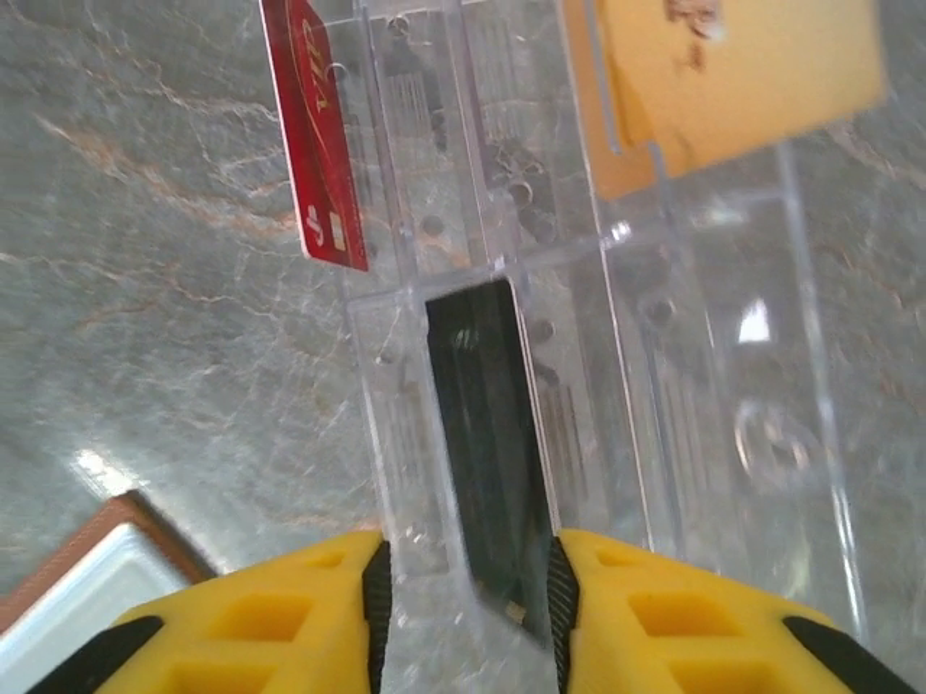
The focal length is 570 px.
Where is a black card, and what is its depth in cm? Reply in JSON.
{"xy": [485, 420], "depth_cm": 14.0}
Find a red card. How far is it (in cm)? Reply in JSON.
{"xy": [317, 132], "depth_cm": 16.5}
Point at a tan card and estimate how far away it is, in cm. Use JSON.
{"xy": [738, 73], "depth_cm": 9.8}
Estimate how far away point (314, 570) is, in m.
0.07
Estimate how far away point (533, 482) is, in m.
0.13
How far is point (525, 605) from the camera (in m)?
0.14
